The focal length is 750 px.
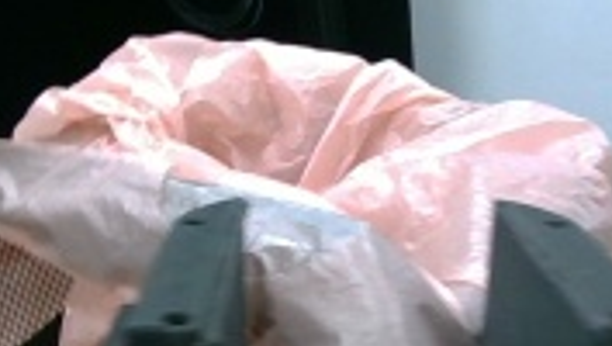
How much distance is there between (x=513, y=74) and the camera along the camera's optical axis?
5.651ft

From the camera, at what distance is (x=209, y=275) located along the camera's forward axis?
87 millimetres

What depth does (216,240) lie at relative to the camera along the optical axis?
0.100 m

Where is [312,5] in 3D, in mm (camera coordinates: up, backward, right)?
(363, -1659, 15)

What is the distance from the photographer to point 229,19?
1.684 metres

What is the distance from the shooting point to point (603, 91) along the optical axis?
5.168 ft

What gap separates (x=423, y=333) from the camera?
0.115 m

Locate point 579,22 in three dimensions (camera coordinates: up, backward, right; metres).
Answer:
(0.310, -1.570, 0.564)

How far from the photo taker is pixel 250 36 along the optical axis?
173.0 cm

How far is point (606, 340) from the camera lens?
0.073 metres

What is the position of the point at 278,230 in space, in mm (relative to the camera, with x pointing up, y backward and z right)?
(-10, -127, -5)

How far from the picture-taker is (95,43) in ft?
4.939
